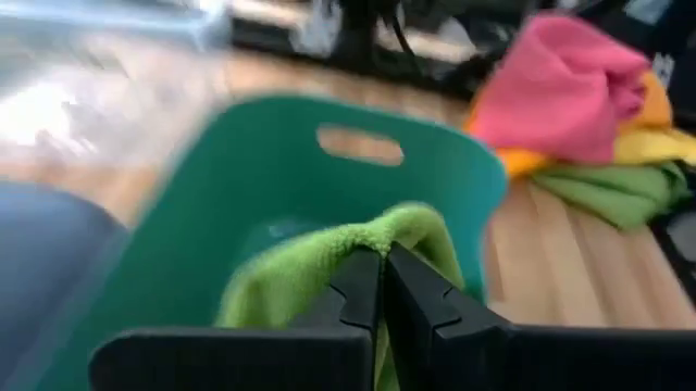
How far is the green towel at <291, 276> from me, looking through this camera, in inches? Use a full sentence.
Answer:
The green towel at <291, 276> sits 3.8 inches from the camera.
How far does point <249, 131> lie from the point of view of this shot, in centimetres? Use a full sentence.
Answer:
Point <249, 131> lies at roughly 24.5 centimetres from the camera.
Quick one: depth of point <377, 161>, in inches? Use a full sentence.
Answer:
Point <377, 161> is at a depth of 10.6 inches.
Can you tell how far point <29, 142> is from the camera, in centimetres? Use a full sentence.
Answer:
Point <29, 142> sits 30.5 centimetres from the camera.
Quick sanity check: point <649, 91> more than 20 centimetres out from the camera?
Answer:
yep
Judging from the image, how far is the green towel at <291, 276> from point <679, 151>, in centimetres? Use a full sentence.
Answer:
The direct distance between the green towel at <291, 276> and point <679, 151> works out to 47.3 centimetres.
